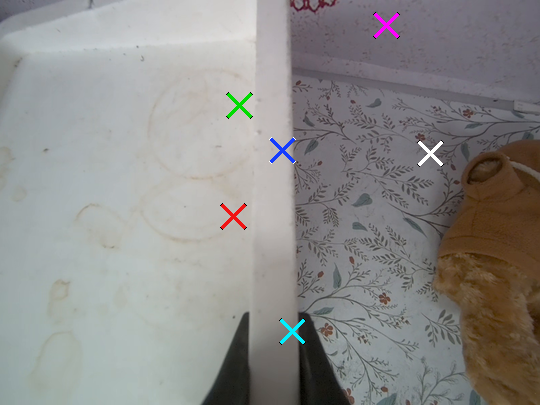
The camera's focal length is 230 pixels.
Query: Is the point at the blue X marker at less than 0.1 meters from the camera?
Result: yep
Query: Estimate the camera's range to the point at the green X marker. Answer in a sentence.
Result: The point at the green X marker sits about 0.12 meters away.
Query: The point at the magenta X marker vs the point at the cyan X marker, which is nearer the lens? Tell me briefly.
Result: The point at the cyan X marker, I think.
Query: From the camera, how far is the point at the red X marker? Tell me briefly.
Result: 0.11 meters, roughly.
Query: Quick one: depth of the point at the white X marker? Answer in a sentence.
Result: The point at the white X marker sits about 0.36 meters away.
